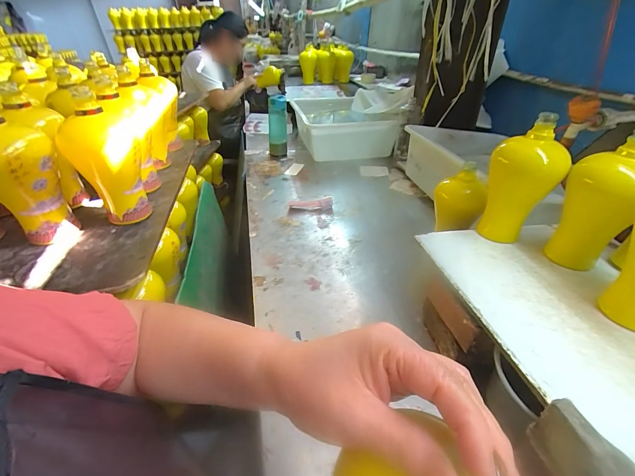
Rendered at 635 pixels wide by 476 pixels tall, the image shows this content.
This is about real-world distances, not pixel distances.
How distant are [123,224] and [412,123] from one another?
2.901 ft

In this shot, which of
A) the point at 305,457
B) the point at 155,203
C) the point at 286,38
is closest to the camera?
the point at 305,457

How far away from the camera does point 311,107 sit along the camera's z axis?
4.605ft

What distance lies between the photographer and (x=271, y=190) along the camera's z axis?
3.210 feet

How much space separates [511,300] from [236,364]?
1.281 feet

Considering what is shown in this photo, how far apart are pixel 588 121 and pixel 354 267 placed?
0.523m

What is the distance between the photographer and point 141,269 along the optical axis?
1.421 ft

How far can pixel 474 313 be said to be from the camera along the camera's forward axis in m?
0.417

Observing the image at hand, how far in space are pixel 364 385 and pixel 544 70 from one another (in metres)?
1.270

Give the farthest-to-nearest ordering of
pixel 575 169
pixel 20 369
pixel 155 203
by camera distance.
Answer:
pixel 155 203
pixel 575 169
pixel 20 369

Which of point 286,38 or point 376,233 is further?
point 286,38

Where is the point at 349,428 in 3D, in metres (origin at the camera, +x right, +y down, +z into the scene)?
(0.017, 0.100, 0.163)

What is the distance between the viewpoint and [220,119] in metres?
1.527

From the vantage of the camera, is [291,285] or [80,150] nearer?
[80,150]

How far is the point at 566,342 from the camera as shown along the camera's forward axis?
14.60 inches

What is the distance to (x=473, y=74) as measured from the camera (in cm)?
87.3

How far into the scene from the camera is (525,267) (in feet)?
1.639

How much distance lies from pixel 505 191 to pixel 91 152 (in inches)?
25.33

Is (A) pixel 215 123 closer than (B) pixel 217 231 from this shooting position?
No

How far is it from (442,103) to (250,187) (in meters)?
0.643

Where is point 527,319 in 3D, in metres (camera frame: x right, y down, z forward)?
(0.272, 0.105, 0.402)

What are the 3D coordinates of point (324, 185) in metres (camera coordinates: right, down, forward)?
(0.022, -0.173, 1.017)

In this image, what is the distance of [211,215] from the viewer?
2.905 ft
